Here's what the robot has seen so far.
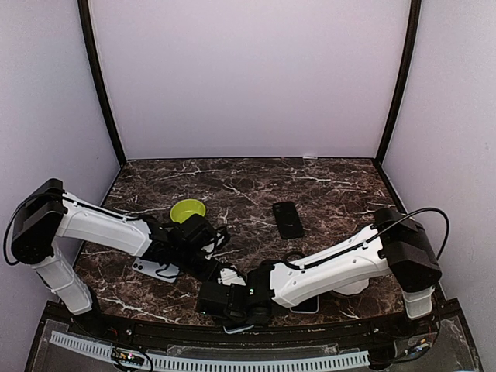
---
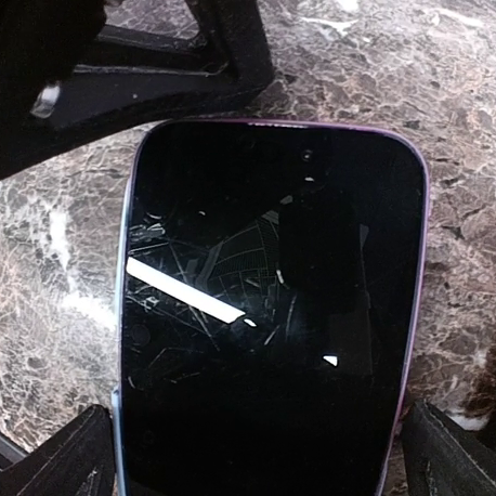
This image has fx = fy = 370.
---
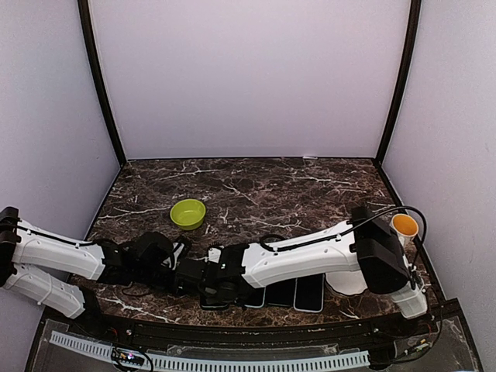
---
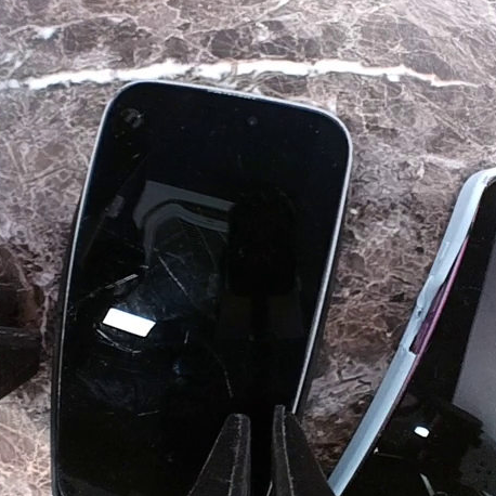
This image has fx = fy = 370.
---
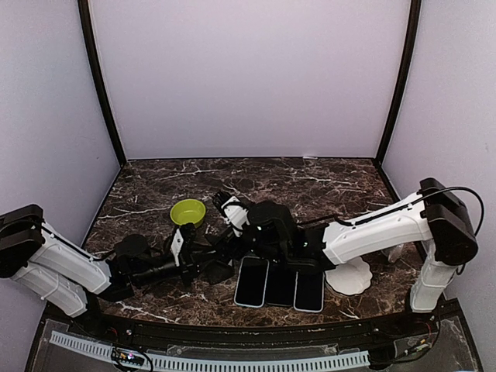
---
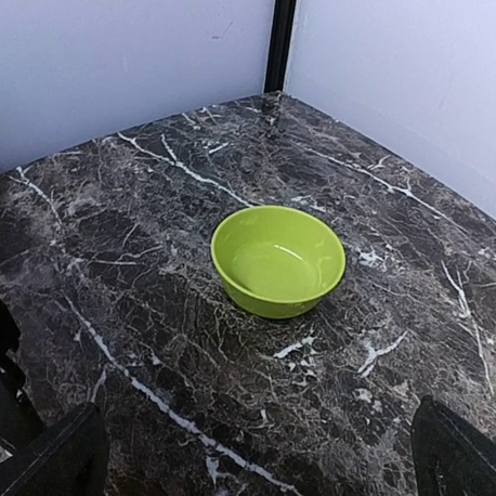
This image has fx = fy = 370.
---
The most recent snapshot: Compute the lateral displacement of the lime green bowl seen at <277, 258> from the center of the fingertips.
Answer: 16mm to the right
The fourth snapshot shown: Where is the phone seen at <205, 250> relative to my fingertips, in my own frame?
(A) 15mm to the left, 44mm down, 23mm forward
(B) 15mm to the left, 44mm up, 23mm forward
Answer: B
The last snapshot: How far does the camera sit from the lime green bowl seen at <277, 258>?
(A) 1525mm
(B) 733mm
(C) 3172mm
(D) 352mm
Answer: D
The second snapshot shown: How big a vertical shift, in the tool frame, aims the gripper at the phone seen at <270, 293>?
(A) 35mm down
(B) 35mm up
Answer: B
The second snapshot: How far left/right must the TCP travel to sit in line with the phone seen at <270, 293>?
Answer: 2mm to the right
